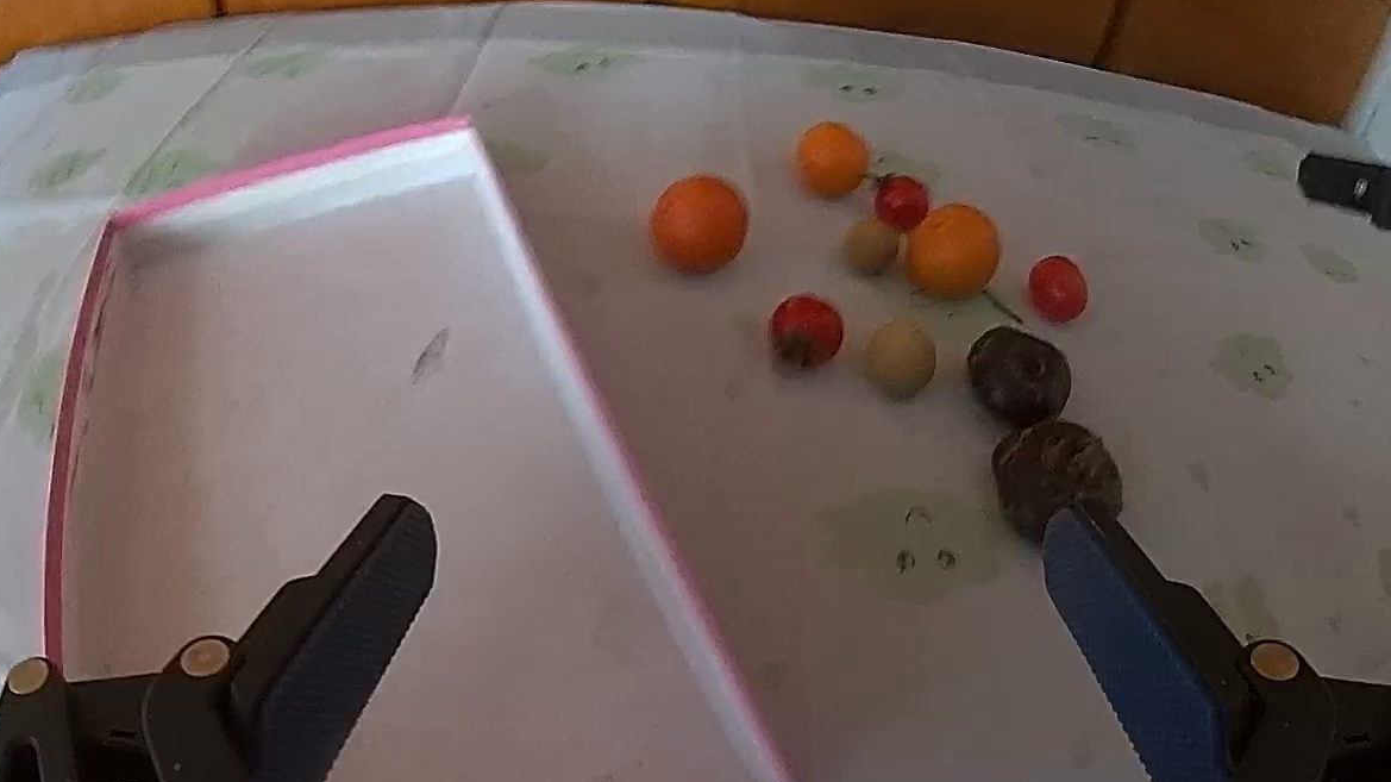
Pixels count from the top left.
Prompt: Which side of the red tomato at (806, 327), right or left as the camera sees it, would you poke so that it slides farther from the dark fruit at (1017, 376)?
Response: right

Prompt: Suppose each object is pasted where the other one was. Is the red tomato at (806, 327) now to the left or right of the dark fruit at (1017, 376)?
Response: right

